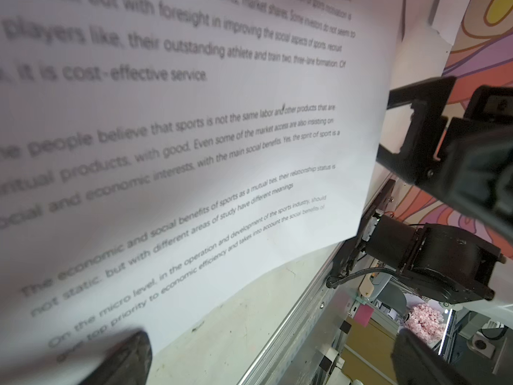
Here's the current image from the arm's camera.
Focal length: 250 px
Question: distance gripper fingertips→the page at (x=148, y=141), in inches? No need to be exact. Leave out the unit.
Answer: 3

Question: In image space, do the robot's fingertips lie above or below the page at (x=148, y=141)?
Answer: below

